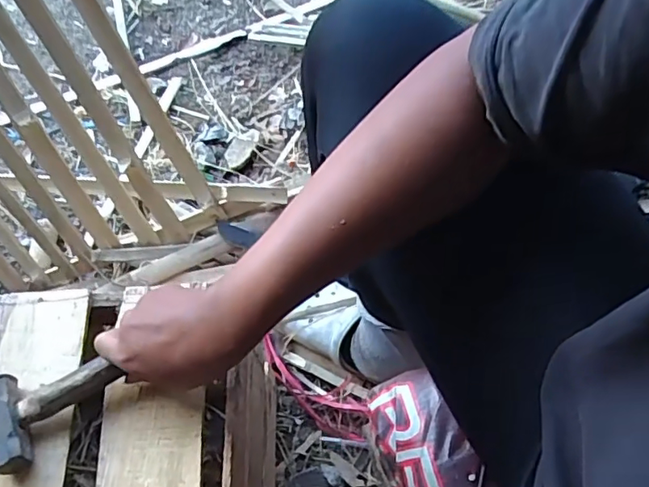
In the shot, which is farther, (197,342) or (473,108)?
(197,342)

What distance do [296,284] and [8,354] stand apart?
30.9 centimetres

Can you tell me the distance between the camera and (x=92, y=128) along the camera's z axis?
2.435 feet

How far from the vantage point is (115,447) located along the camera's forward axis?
0.454 metres

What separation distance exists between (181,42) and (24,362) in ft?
2.769

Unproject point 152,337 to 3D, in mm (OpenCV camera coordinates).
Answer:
(-134, 73, 411)

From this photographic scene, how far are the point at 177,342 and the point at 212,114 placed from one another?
0.745 meters

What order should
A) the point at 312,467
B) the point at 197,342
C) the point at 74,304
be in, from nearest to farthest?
the point at 197,342 < the point at 74,304 < the point at 312,467

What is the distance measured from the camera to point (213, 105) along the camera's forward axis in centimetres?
107.2

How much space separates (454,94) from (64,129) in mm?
586

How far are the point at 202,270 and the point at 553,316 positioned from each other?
537 mm

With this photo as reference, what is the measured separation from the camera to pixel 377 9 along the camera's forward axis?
1.592 ft

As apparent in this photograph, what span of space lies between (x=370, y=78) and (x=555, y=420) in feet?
1.007

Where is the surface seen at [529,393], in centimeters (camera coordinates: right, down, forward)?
(18.9, 14.2, 52.3)

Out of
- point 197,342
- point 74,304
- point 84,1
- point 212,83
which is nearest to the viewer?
point 197,342

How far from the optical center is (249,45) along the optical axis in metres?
1.139

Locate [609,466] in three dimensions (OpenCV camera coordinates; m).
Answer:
(0.167, 0.133, 0.332)

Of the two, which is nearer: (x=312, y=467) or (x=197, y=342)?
(x=197, y=342)

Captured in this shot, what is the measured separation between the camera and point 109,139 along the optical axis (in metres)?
0.755

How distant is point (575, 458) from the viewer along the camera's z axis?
0.362 m

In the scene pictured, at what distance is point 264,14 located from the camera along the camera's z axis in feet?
3.938

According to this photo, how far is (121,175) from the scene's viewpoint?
31.26 inches

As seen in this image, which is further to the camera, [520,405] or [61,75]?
[61,75]
